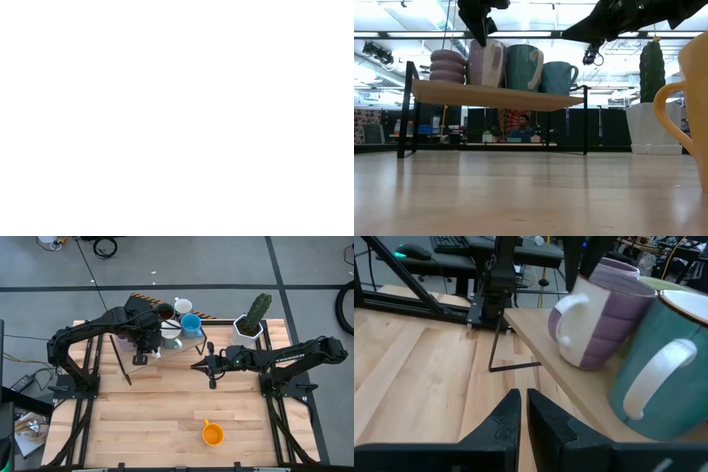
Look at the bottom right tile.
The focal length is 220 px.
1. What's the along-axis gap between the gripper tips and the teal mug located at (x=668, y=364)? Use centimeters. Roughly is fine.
4
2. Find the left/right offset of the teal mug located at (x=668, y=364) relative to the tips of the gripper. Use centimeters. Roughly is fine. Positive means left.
-10
